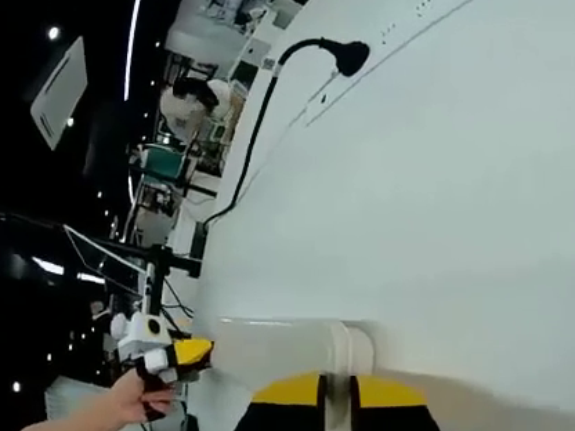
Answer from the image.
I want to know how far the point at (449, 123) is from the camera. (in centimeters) 12.1 cm
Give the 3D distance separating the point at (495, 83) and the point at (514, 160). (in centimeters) 4.3 cm
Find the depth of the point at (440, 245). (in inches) 4.4 in
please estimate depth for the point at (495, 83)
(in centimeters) 10.0 cm
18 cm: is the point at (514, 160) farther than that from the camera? No
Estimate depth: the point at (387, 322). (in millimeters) 126 mm
